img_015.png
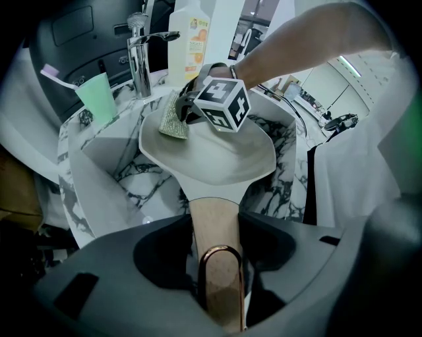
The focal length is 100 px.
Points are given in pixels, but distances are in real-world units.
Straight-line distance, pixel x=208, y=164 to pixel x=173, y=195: 4.7 inches.
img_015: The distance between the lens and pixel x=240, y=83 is 4.9 inches.
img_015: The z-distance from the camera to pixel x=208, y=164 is 10.7 inches.
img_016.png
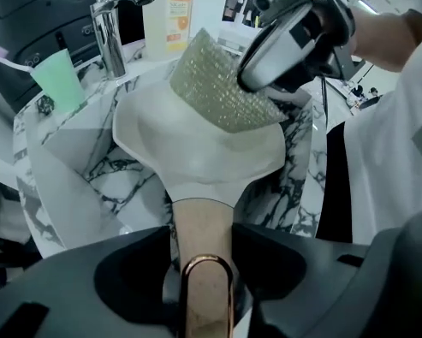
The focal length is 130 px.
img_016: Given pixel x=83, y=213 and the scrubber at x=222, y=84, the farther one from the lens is pixel x=83, y=213.
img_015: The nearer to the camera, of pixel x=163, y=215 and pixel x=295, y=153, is pixel x=295, y=153.
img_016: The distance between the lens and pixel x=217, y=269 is 2.8 inches.
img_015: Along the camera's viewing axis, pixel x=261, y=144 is 10.1 inches out.
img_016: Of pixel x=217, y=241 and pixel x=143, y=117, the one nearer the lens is pixel x=217, y=241.
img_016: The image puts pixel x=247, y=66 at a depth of 3.6 inches.
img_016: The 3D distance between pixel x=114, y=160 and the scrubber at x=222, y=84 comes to 11.4 inches.
